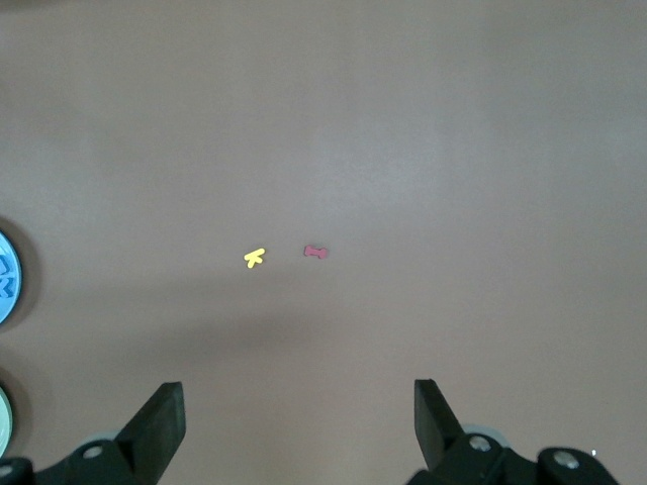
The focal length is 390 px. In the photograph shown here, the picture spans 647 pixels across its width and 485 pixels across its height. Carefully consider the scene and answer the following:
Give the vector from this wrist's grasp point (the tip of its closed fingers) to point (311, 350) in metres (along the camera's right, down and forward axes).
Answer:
(-0.012, 0.111, 0.467)

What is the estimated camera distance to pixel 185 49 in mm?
589

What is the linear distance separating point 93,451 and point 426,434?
101 mm

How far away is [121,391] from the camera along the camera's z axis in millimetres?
630

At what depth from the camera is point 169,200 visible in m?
0.607

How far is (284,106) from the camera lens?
599 mm

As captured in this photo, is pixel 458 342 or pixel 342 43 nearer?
pixel 342 43

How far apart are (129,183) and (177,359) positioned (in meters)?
0.288

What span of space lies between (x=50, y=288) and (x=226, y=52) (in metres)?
0.463

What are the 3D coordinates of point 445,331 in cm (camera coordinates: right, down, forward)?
(19.4, 14.2, 63.2)

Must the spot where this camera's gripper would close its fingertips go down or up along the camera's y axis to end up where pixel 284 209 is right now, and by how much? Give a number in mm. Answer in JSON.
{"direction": "up", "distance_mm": 114}

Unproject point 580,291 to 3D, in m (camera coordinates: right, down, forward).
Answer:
(0.415, 0.077, 0.630)

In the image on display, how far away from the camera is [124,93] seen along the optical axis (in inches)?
23.34

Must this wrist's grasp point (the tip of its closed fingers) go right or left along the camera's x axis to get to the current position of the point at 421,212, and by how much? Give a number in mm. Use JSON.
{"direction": "right", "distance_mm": 161}

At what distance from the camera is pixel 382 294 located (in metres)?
0.626

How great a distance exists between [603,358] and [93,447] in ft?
2.490

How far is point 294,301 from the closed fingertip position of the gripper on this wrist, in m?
0.463

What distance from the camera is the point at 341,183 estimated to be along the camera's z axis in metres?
0.611

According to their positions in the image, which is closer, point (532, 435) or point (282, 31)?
point (282, 31)

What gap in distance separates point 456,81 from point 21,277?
29.28 inches

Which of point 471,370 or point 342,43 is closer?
point 342,43

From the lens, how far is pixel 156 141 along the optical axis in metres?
0.600

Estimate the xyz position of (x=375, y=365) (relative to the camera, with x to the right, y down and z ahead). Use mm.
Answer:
(81, 197, 635)

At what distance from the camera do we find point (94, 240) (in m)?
0.610

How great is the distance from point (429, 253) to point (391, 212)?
0.088 meters
